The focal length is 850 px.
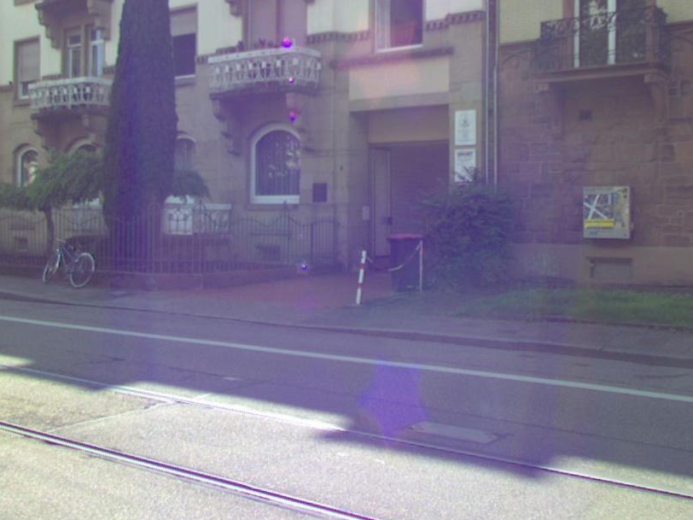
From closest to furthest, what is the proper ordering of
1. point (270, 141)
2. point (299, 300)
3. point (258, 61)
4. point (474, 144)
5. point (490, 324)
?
point (490, 324) < point (299, 300) < point (474, 144) < point (258, 61) < point (270, 141)

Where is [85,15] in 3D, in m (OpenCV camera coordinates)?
(-8.28, -7.50, 25.98)

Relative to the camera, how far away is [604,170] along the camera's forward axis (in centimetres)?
1763

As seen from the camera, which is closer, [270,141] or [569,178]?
[569,178]

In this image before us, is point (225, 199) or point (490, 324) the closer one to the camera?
point (490, 324)

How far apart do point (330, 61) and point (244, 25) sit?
3.13 m

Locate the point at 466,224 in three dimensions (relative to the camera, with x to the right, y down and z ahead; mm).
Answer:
(2320, -692, 16899)

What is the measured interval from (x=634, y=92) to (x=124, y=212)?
418 inches

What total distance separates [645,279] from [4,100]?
72.9ft

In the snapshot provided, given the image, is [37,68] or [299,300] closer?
[299,300]

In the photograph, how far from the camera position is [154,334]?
1137 cm

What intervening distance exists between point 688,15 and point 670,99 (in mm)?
1577

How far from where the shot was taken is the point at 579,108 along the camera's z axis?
17824 mm

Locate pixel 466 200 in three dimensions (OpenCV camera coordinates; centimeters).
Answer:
(238, -118, 1723)

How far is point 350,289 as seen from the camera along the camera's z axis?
17.0 m

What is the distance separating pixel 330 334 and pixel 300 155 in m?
10.1

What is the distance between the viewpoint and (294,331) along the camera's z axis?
12.0 meters

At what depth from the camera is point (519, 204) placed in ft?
60.9

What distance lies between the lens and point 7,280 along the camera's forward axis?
1870cm

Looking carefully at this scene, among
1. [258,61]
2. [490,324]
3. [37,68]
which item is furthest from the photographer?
[37,68]

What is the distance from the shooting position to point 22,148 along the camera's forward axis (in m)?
28.6

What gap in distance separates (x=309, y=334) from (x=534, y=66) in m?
9.33

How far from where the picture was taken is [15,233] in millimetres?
28272
